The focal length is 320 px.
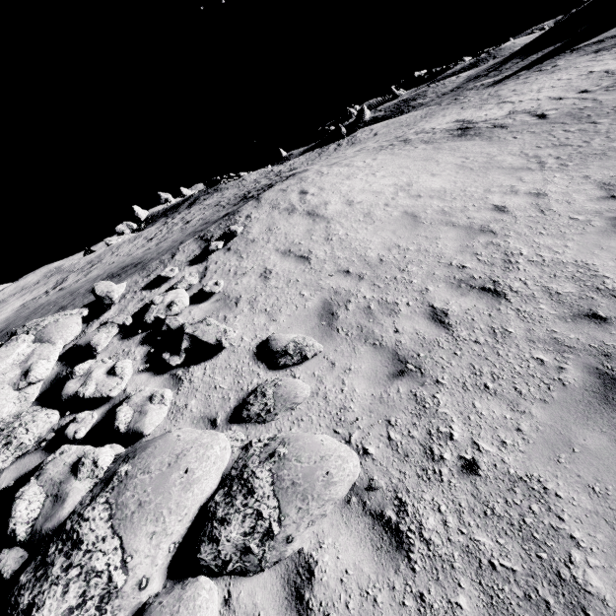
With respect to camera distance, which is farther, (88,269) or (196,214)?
(196,214)

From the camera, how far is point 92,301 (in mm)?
9141

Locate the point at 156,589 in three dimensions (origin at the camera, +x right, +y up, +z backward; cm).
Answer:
(-165, -306, -340)

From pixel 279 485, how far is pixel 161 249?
43.6 feet

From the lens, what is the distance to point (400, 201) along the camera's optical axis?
9327mm

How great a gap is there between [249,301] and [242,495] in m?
4.23

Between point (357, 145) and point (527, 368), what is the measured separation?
32.1 m

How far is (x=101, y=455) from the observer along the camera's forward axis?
178 inches

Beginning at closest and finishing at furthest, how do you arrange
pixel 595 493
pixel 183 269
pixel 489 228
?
pixel 595 493, pixel 489 228, pixel 183 269

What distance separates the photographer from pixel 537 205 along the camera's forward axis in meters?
7.31

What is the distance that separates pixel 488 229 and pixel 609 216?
6.95ft

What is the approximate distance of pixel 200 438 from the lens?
439 centimetres

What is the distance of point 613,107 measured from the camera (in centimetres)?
1150

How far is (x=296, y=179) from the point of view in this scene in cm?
1408

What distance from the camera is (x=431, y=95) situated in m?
55.2

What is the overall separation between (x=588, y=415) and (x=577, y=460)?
609mm

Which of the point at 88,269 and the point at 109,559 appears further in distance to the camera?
the point at 88,269

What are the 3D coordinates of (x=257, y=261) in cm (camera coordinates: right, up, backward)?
(-136, 125, -853)

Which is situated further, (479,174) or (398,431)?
(479,174)

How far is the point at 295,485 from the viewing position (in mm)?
3660

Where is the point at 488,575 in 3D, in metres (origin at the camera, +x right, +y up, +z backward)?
(1.66, -2.47, -2.89)

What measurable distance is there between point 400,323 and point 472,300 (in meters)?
1.31

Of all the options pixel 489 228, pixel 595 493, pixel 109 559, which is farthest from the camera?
pixel 489 228
